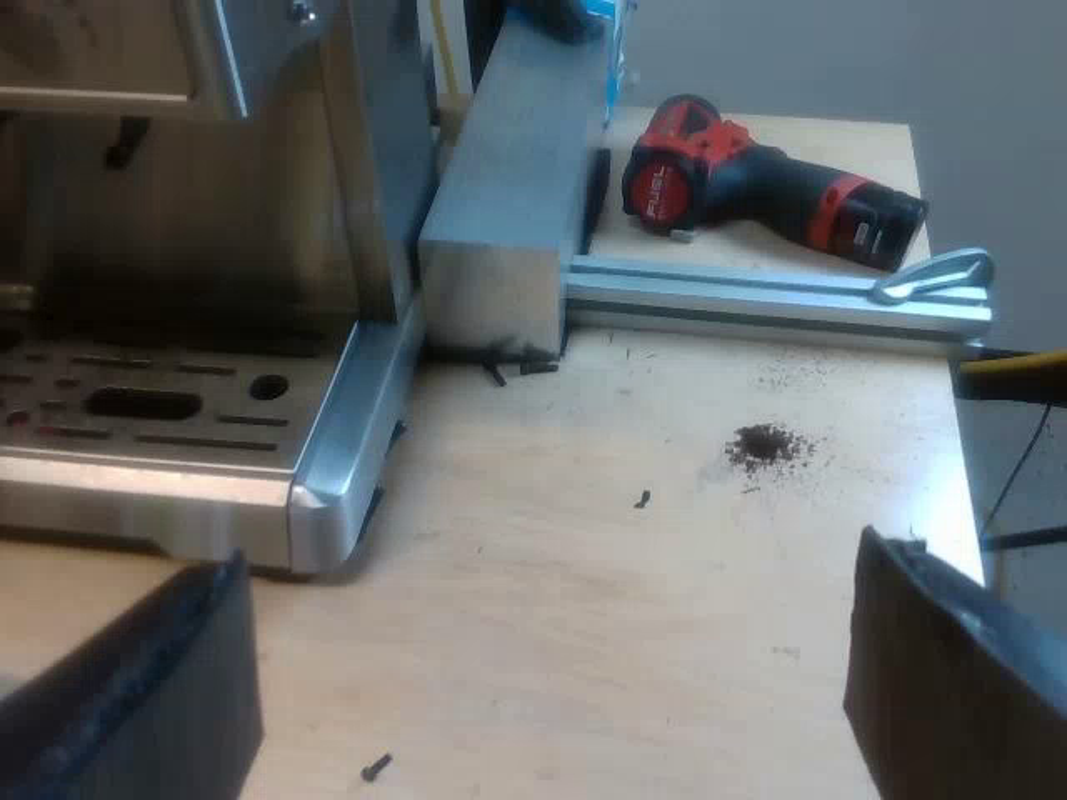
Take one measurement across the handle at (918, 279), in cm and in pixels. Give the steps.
Actual size ~ 7.6 cm
Endpoints: (872, 289), (994, 263)
Apparent size = sqrt((994 - 872)**2 + (289 - 263)**2) = 125 px
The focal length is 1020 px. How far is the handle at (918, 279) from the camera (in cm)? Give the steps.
Distance from the camera = focal length * actual size / apparent size = 1020 * 7.6 / 125 = 62.0 cm
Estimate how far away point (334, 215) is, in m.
0.500
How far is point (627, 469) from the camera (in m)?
0.540
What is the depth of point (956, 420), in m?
0.564
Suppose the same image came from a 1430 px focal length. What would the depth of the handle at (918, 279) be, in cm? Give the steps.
Distance from the camera = focal length * actual size / apparent size = 1430 * 7.6 / 125 = 86.9 cm
